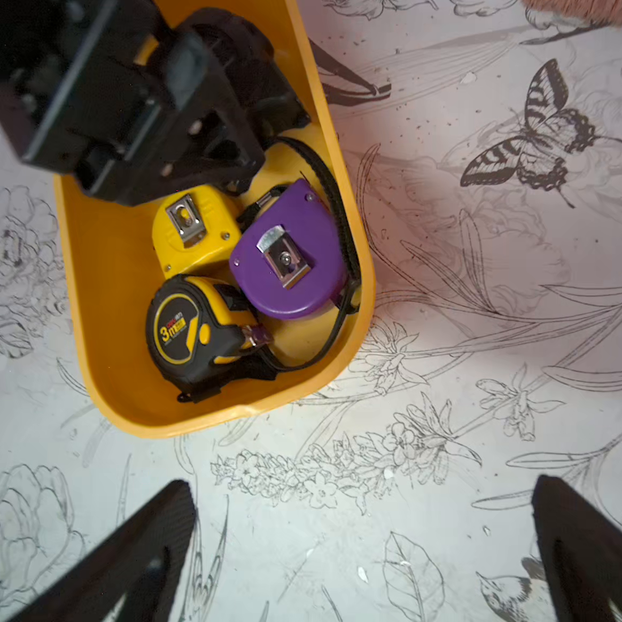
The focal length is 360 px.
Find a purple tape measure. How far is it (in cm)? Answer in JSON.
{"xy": [288, 271], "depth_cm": 20.7}
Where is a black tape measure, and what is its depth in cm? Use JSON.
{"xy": [203, 326], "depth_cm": 20.2}
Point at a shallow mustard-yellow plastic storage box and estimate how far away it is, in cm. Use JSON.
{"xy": [114, 275], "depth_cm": 21.8}
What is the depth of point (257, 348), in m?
0.22
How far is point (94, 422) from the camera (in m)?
0.26
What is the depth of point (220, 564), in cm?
22.8
